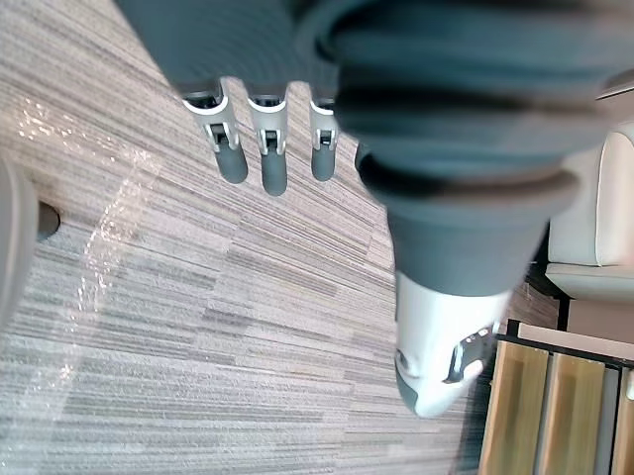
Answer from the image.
Q: Which is farther from the spot the photo was taken from, the point at (212, 173) or the point at (276, 78)? Tell me briefly.
A: The point at (212, 173), I'd say.
Q: Judge whether the point at (126, 143) lies more than 96 centimeters away from the camera. Yes or no?
A: No
Q: The point at (182, 166) is how far from the camera? Answer in a sentence.
A: It's roughly 55.4 centimeters from the lens.
Q: Depth to the point at (205, 334), please. Answer in a sentence.
A: Its depth is about 58.6 centimeters.
